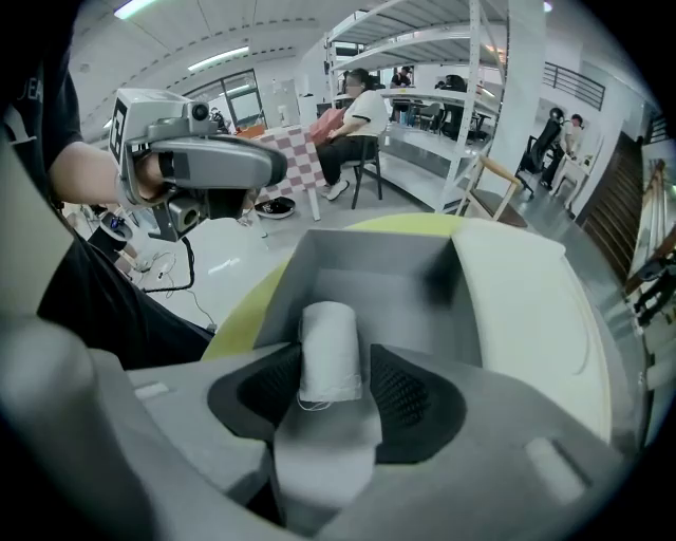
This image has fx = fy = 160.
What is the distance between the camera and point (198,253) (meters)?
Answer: 1.389 m
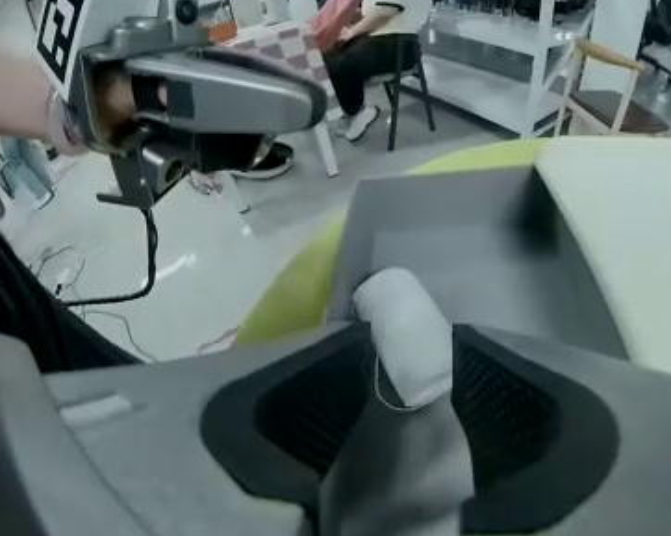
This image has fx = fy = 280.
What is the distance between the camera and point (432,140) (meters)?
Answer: 1.450 m
